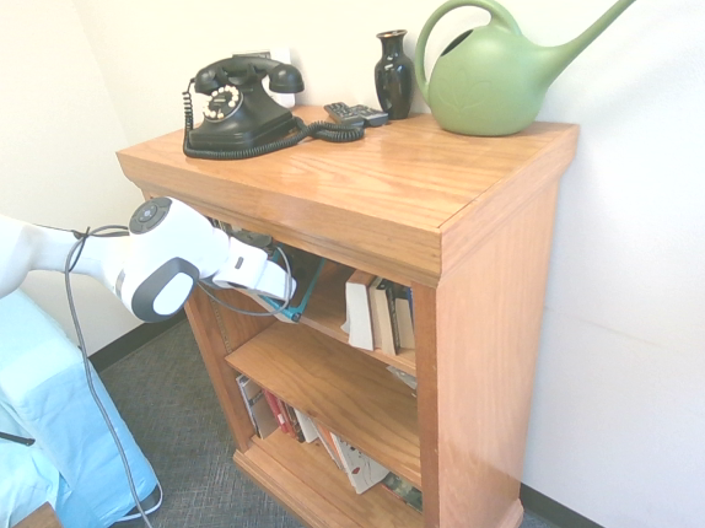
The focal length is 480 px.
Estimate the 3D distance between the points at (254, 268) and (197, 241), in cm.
9.9
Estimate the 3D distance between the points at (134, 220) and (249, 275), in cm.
18.3
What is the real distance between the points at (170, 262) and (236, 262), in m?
0.11
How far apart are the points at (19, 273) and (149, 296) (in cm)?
16.3
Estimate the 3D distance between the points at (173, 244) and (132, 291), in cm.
8.7
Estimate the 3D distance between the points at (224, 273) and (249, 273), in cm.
4.3
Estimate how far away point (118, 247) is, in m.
0.72
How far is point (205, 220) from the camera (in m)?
0.71
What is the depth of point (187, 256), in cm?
68.9
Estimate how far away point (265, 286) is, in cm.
75.1
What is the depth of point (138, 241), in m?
0.66
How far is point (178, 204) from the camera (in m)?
0.67
